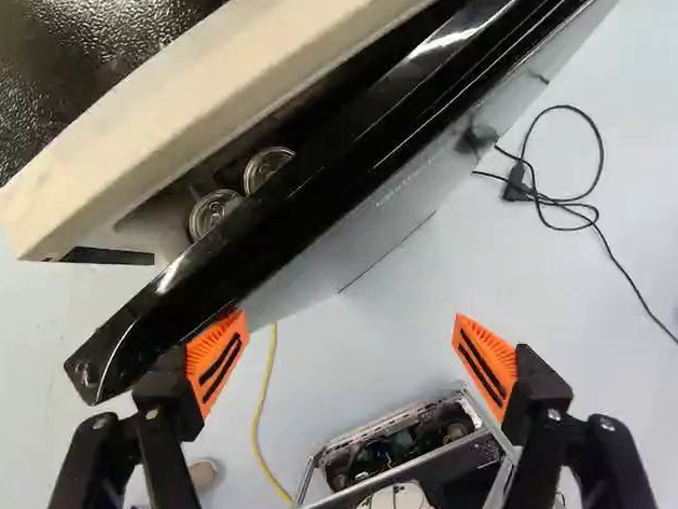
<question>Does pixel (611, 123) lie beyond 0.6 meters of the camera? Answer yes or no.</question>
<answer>yes</answer>
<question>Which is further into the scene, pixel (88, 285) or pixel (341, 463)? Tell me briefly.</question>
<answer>The more distant is pixel (88, 285).</answer>
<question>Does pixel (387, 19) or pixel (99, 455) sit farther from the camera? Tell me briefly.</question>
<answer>Pixel (387, 19) is further away.</answer>
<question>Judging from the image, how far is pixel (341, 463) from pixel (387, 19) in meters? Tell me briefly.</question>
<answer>Just about 0.986 meters.</answer>
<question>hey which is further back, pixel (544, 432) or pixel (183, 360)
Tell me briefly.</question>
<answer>That would be pixel (183, 360).</answer>
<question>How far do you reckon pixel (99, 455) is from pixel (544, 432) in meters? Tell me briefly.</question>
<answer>That's roughly 0.164 meters.</answer>
